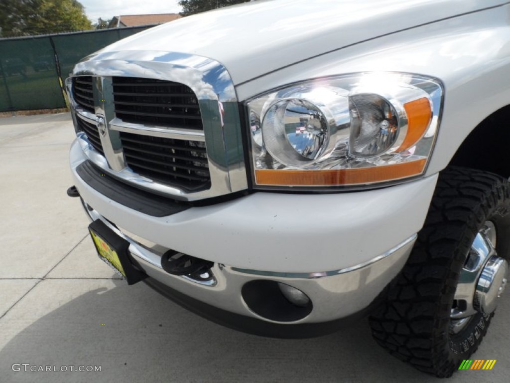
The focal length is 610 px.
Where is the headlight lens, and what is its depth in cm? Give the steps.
Location: (344, 129)
Edge pixels: (251, 145), (438, 115)
Apparent size = √((438 - 251)² + (145 - 115)²) = 189 px
Real size ≈ 45.8 cm
Distance from the camera = focal length · real size / apparent size = 610 · 45.8 / 189 = 147.8 cm
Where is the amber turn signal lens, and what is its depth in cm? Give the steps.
Location: (340, 175)
Edge pixels: (256, 180), (423, 168)
Apparent size = √((423 - 256)² + (180 - 168)²) = 167 px
Real size ≈ 40.6 cm
Distance from the camera = focal length · real size / apparent size = 610 · 40.6 / 167 = 148.3 cm
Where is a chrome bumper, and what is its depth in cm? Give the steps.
Location: (316, 286)
Edge pixels: (86, 212), (382, 289)
Apparent size = √((382 - 86)² + (289 - 212)²) = 306 px
Real size ≈ 77.4 cm
Distance from the camera = focal length · real size / apparent size = 610 · 77.4 / 306 = 154.3 cm
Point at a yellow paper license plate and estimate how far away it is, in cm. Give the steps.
Location: (107, 254)
Edge pixels: (90, 230), (125, 277)
Apparent size = √((125 - 90)² + (277 - 230)²) = 59 px
Real size ≈ 18.9 cm
Distance from the camera = focal length · real size / apparent size = 610 · 18.9 / 59 = 195.4 cm
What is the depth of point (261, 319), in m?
1.60
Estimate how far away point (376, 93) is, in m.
1.45
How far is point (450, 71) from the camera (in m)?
1.52
